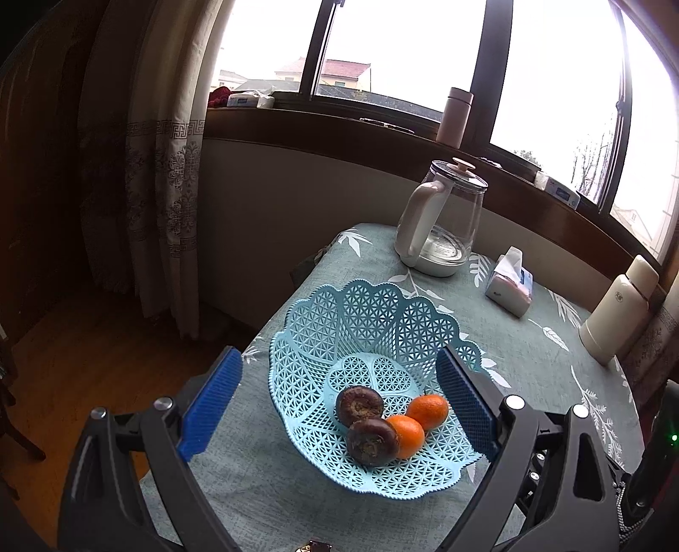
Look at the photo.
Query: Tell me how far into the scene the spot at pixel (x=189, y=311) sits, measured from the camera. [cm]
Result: Approx. 93.7 centimetres.
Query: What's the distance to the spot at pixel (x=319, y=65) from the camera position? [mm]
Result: Approx. 627 millimetres.
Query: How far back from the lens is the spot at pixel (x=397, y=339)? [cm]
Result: Approx. 28.8 centimetres.
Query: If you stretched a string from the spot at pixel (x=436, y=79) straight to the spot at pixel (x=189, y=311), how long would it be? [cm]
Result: Approx. 121.6 centimetres.
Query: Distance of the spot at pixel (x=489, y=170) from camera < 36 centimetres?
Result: No.
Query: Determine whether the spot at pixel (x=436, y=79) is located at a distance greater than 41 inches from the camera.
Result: No.
